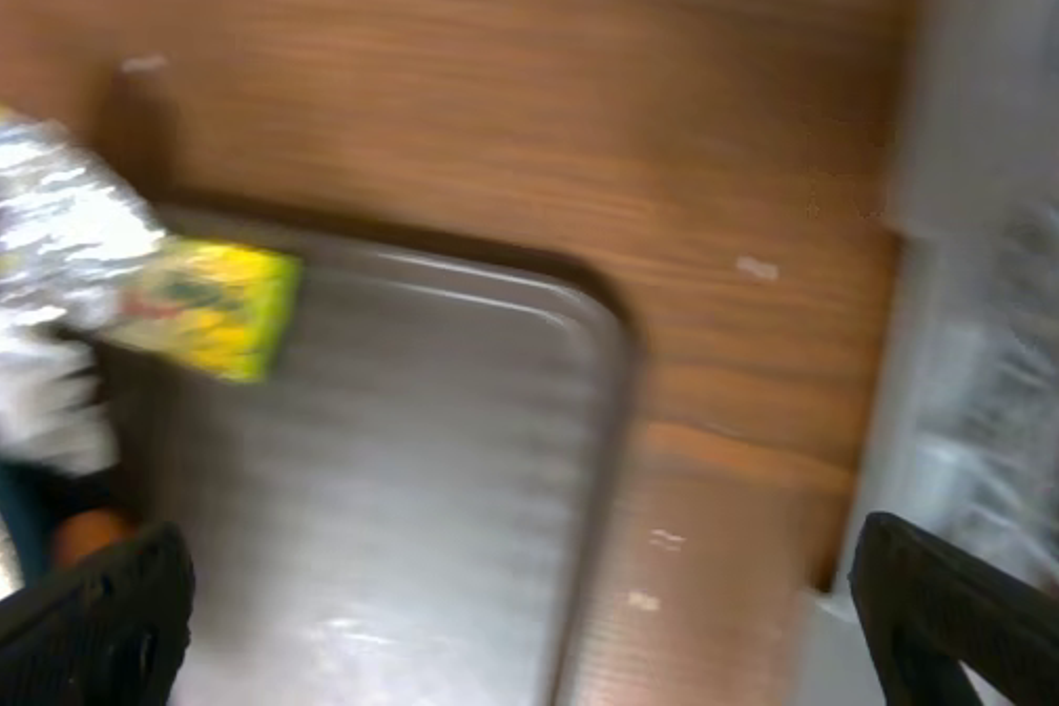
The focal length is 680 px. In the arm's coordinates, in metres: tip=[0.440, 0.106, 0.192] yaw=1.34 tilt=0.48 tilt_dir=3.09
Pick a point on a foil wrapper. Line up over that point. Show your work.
Foil wrapper: at (76, 232)
Where the gripper would land: (550, 425)
Gap right in the picture ≈ -0.201 m
Gap up in the picture ≈ 0.080 m
Picture right, in the arm's axes = (cos(yaw), sin(yaw)) = (cos(1.34), sin(1.34)) = (0.229, 0.973)
Picture up, in the arm's axes = (-sin(yaw), cos(yaw)) = (-0.973, 0.229)
Move = gap right * picture right + gap up * picture up = -0.201 * (0.229, 0.973) + 0.080 * (-0.973, 0.229) = (-0.124, -0.177) m
Goal = tip + move = (0.440, 0.106) + (-0.124, -0.177) = (0.316, -0.071) m
Length of the move = sqrt((-0.124)^2 + (-0.177)^2) = 0.216 m
Lined up before the move (within 0.02 m)? 0.216 >= 0.02, so no
